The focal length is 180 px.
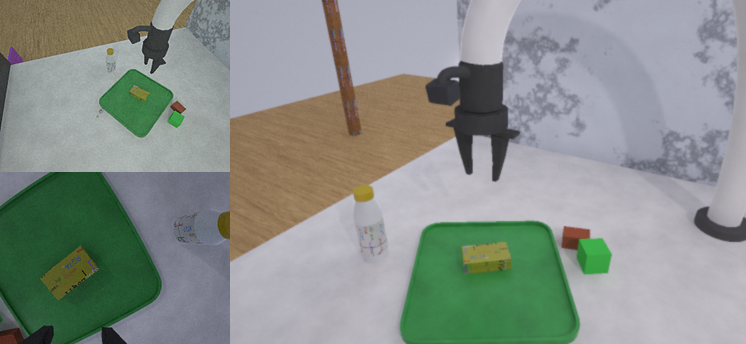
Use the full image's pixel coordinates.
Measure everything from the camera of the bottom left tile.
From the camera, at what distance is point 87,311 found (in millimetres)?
279

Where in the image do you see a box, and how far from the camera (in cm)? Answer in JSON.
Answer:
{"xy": [69, 273], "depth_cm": 24.8}

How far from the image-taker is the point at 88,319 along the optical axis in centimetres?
28.0

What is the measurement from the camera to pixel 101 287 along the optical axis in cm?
27.9

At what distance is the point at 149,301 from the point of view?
28.2cm

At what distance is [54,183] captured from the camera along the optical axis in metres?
0.258

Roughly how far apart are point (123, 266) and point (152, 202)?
0.373 ft

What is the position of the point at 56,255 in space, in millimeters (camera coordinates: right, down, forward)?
(-88, -5, 267)

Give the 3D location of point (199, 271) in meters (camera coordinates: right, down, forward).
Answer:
(0.151, 0.020, 0.302)

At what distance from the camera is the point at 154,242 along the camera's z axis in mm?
287

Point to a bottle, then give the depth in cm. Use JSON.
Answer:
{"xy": [207, 227], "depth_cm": 19.1}

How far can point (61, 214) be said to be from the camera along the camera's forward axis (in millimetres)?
264

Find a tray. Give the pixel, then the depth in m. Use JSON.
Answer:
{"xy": [53, 234], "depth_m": 0.264}

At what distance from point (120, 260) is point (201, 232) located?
12.8cm

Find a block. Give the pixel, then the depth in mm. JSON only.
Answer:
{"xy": [8, 339], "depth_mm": 242}

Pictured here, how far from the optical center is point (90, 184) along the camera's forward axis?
10.46 inches
